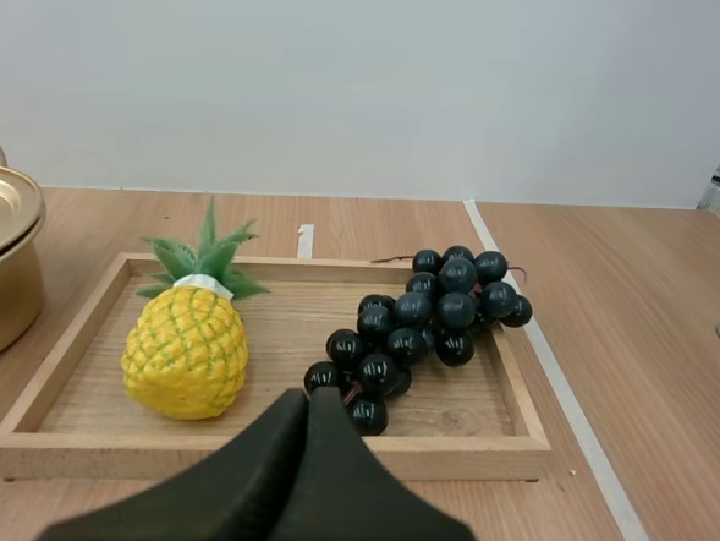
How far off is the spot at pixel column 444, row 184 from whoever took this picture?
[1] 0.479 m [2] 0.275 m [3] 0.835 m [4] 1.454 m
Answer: 1
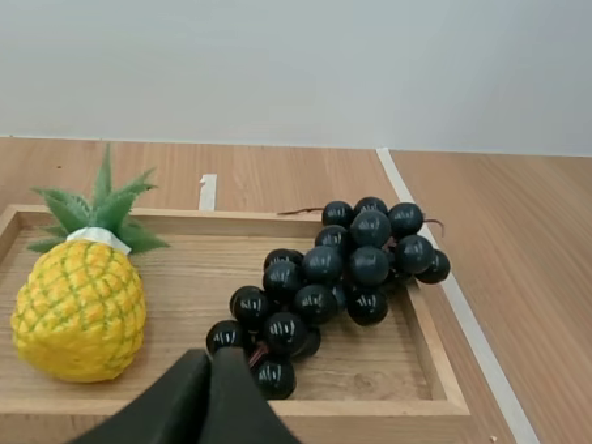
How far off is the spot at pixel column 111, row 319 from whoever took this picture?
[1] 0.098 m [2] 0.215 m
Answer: 2
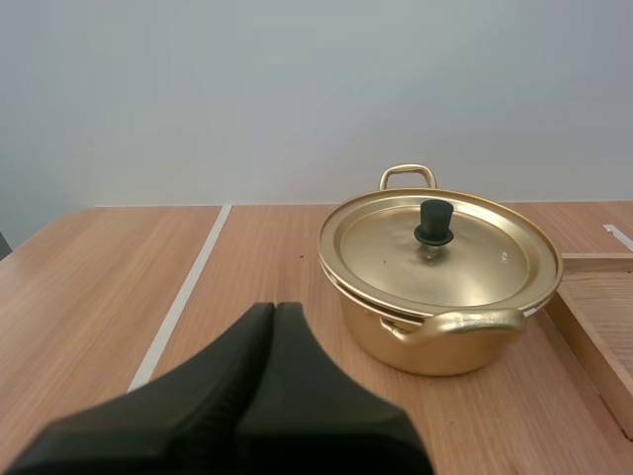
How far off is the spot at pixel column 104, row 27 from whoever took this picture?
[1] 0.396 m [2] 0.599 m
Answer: 1
